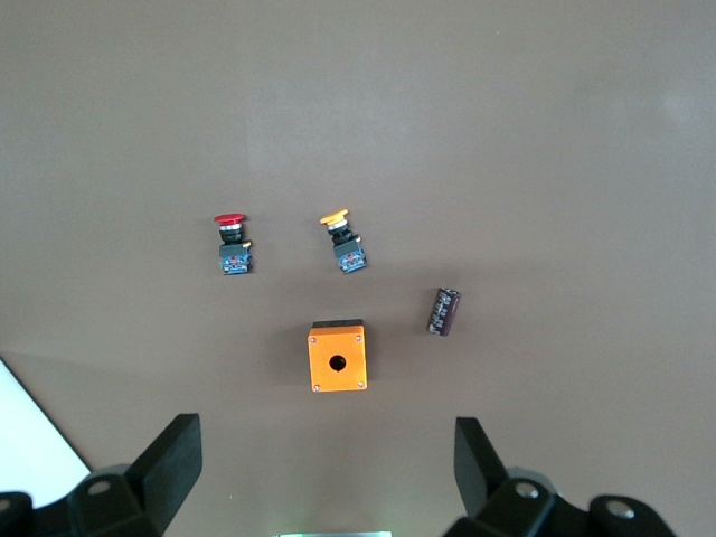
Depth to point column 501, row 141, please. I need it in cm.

It's 57.0 cm away.

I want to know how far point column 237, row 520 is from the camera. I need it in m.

Around 0.677 m.

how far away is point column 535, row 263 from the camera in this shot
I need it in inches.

The depth is 23.6 in.

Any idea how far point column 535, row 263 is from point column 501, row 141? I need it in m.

Roughly 0.173 m in a straight line.

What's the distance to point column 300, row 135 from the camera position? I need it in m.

Depth: 0.568 m.

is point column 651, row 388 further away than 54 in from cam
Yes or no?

No.

